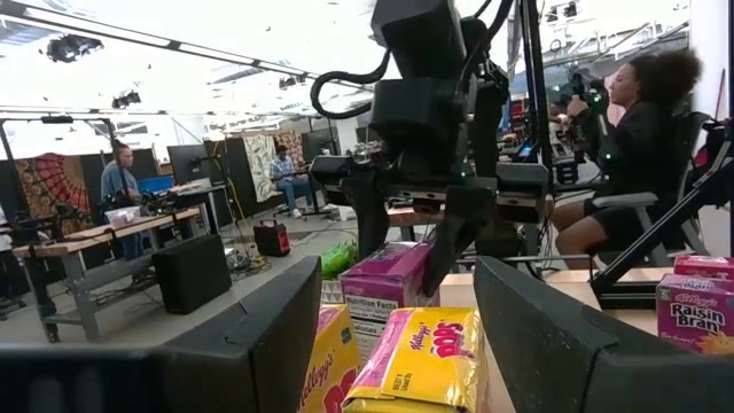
Robot: what's my move to the magenta-pink cardboard Raisin Bran box at (381, 282) in my own frame, on all axes?
A. 0.1 in to the left, 2.7 in down, 4.3 in forward B. 0.1 in to the left, 2.7 in up, 4.3 in forward
A. 0.1 in to the left, 2.7 in down, 4.3 in forward

Compute the lateral displacement of the yellow box at (335, 356) from the center of the fingertips.
A. 1.1 in to the right B. 1.1 in to the left
B. 1.1 in to the left

Would the gripper still be short of the yellow box at (335, 356) after advancing 1 in in the direction it points?
A. No B. Yes
B. Yes

What's the tool-frame vertical offset between the gripper's line and the yellow box at (335, 356)?
A. 3.2 in up B. 3.2 in down
B. 3.2 in down

